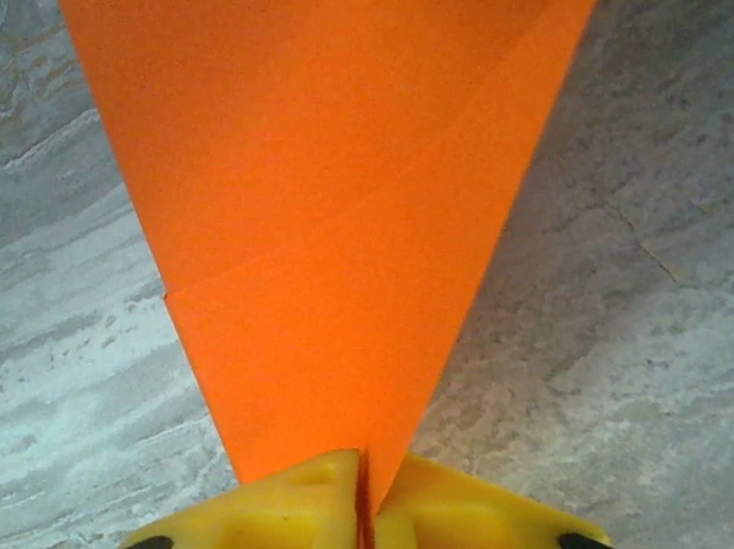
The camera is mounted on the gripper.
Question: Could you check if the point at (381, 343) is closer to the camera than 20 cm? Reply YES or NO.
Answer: YES

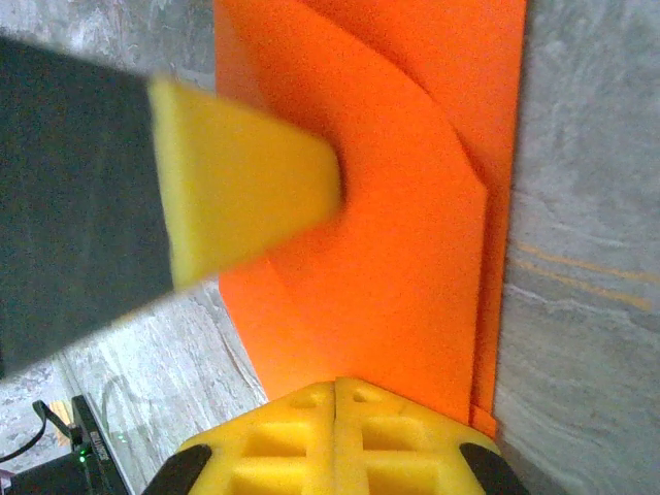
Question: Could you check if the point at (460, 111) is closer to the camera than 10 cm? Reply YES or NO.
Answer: YES

